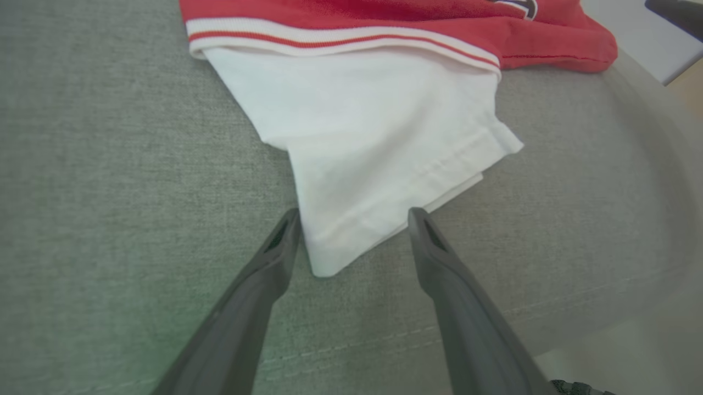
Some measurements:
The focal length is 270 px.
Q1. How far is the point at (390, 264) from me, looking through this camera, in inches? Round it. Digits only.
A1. 4

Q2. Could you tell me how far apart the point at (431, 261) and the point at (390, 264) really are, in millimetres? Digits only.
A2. 36

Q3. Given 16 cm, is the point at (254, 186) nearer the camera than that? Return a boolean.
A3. true

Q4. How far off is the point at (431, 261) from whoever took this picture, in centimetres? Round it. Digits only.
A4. 8

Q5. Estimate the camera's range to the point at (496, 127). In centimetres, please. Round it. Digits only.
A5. 14

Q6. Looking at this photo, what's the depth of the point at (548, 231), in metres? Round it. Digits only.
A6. 0.14

